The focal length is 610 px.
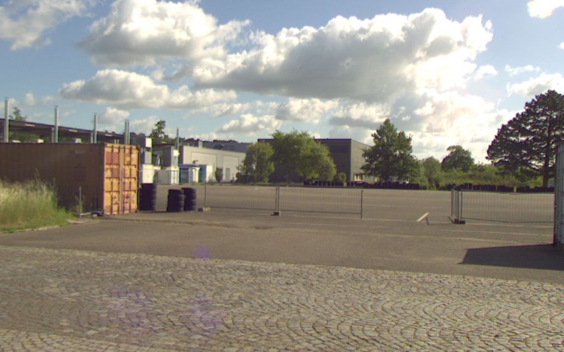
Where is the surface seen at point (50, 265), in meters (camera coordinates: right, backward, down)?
(-3.89, -10.07, 1.45)

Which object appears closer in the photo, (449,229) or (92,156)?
(449,229)

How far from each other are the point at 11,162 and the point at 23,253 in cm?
1233

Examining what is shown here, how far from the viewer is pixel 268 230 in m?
17.0

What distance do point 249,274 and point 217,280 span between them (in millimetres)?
827

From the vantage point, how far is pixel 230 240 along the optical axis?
14.3 m

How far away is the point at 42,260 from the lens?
10.7 metres

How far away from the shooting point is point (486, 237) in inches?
654

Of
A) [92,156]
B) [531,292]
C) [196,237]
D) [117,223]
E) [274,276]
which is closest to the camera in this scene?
[531,292]

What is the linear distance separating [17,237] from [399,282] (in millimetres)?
9720

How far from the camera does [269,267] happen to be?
10465 mm

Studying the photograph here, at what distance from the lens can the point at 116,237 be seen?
48.5 ft

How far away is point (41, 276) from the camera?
892 cm

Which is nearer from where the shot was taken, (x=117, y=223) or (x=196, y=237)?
(x=196, y=237)

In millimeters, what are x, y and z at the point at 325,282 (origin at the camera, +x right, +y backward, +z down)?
(655, -9053, 1535)

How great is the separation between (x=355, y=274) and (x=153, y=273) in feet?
10.8

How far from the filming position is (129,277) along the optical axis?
9.12 metres

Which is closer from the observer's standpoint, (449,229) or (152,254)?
(152,254)

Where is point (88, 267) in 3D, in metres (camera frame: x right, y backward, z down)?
(-3.22, -9.99, 1.47)

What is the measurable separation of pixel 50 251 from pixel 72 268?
9.84 ft

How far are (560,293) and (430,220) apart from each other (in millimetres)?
12884

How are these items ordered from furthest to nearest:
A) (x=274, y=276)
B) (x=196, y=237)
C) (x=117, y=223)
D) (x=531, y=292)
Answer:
(x=117, y=223) > (x=196, y=237) > (x=274, y=276) > (x=531, y=292)

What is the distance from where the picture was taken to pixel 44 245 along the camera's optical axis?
43.3 feet
